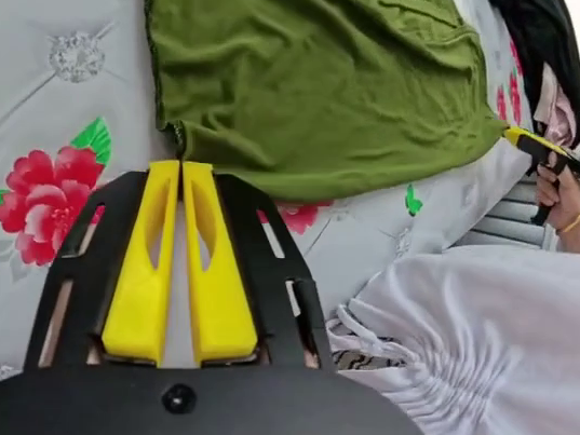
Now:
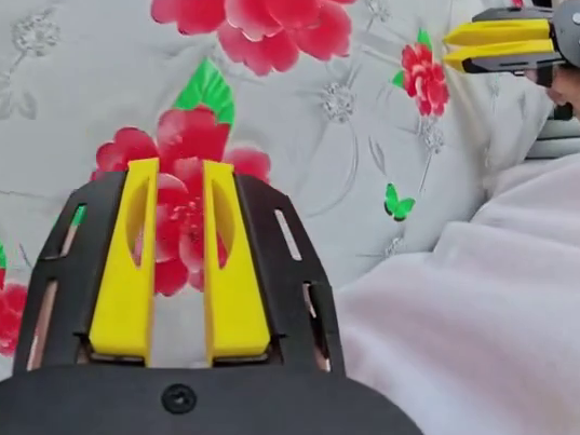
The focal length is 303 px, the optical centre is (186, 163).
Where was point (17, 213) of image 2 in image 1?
[139, 109]
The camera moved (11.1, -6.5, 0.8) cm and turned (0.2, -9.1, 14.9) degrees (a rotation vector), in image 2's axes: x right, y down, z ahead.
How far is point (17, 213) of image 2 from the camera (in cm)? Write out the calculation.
Match in image 1: (139, 109)
Lens distortion: too large to triangulate
Depth by eye ≈ 19.3 cm
